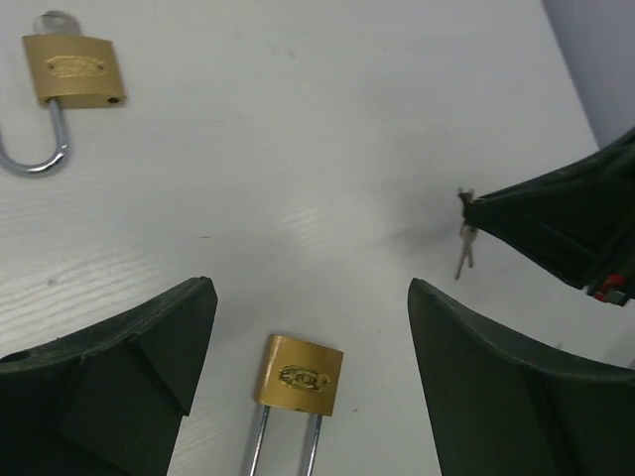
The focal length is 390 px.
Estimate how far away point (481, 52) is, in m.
0.47
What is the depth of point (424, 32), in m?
0.43
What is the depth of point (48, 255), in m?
0.22
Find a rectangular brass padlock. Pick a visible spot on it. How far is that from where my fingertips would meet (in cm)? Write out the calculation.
Where the fingertips would meet: pixel (309, 284), depth: about 15.0 cm
Rectangular brass padlock: pixel (73, 66), depth: about 23.2 cm
Forward = object depth - fingertip depth = 23.2 - 15.0 = 8.2 cm
Right of the fingertips: about -14.5 cm
Down from the fingertips: about -12.2 cm
Distance = sqrt(forward^2 + right^2 + down^2) = sqrt(8.2^2 + (-14.5)^2 + (-12.2)^2) = 20.6 cm
